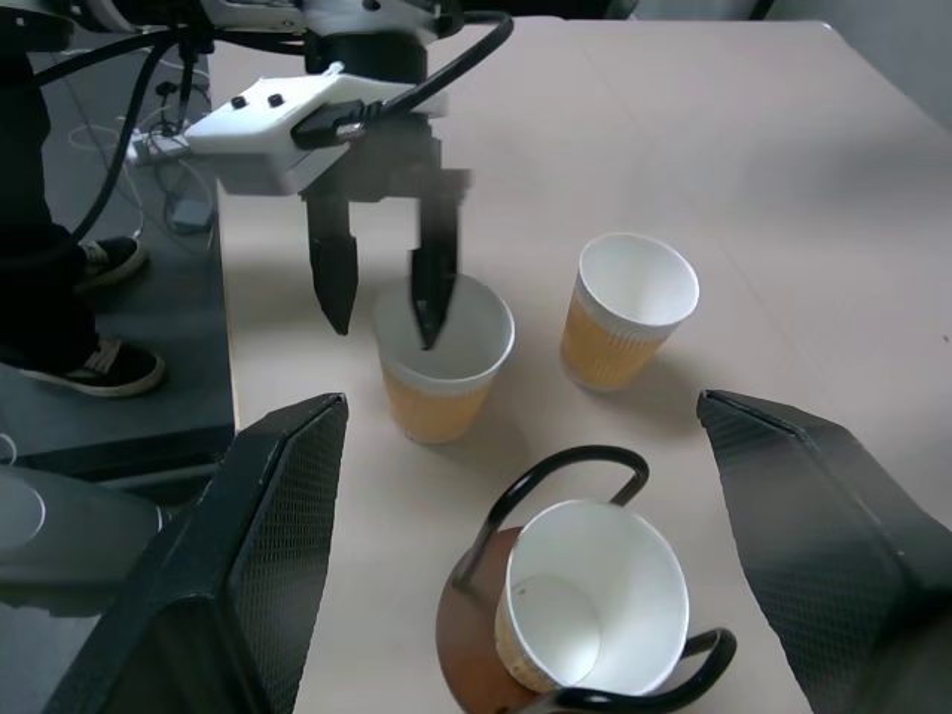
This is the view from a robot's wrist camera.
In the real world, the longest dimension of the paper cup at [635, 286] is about 10 centimetres.
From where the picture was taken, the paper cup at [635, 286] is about 38 centimetres away.
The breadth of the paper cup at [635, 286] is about 6 centimetres.
